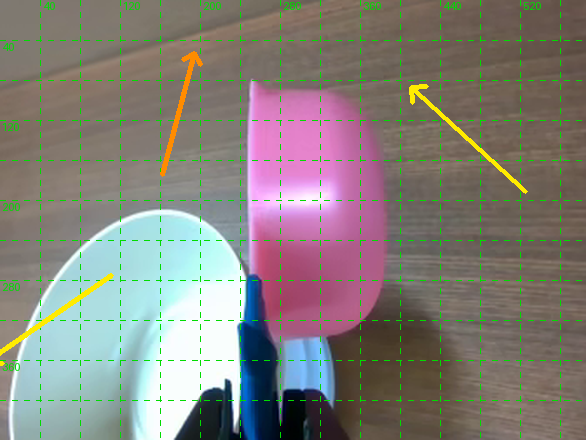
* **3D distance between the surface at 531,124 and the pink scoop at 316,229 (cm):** 26.1
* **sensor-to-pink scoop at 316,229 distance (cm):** 12.7
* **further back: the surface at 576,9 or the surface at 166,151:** surface at 166,151
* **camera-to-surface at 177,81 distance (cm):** 53.8
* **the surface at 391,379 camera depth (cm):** 32.2
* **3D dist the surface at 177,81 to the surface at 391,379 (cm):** 35.3
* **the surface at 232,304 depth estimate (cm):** 34.0
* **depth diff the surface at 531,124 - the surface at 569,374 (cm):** 6.0
